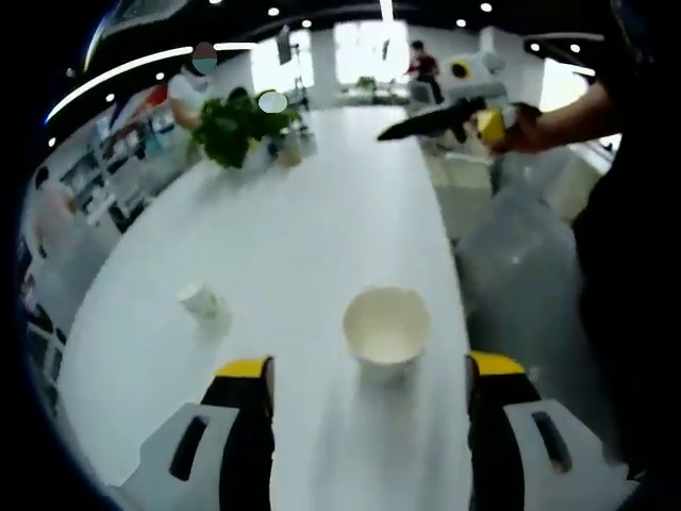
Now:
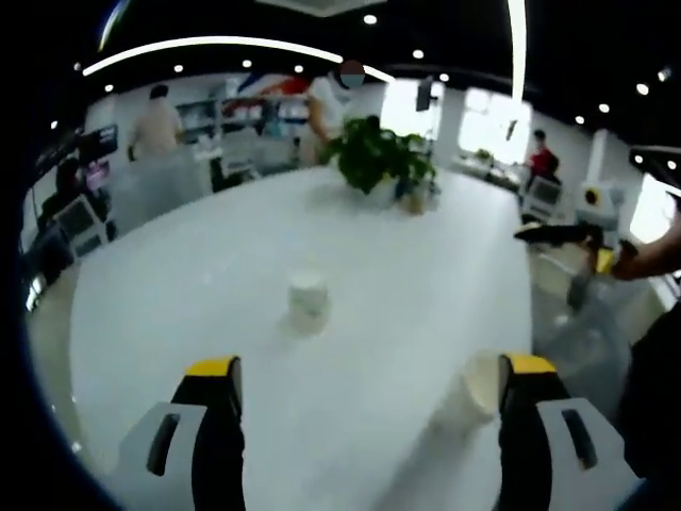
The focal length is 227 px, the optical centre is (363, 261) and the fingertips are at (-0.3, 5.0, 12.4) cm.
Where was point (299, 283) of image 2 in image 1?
[185, 294]
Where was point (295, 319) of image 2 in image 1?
[204, 326]
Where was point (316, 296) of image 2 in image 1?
[202, 298]
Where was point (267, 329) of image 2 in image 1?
[190, 347]
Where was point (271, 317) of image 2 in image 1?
[189, 334]
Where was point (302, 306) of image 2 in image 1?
[198, 312]
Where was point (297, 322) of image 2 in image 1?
[207, 327]
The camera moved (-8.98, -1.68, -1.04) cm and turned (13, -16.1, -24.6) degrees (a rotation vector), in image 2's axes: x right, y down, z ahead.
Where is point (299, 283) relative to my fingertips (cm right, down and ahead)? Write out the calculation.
Match in image 1: (185, 294)
Lens distortion: too large to triangulate
Depth by eye ≈ 29.1 cm
Right of the camera ≈ -8.5 cm
Down from the camera ≈ 2.9 cm
From the fingertips = (right, down, depth) − fingertips = (-8.5, 2.9, 29.1) − (-0.3, 5.0, 12.4) = (-8.2, -2.1, 16.7) cm
Between the fingers? no
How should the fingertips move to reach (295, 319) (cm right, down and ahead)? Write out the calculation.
Match in image 1: (204, 326)
Lens distortion: too large to triangulate
Depth by eye ≈ 32.1 cm
Right of the camera ≈ -10.3 cm
Down from the camera ≈ 8.7 cm
From the fingertips = (right, down, depth) − fingertips = (-10.3, 8.7, 32.1) − (-0.3, 5.0, 12.4) = (-10.0, 3.7, 19.7) cm
Between the fingers? no
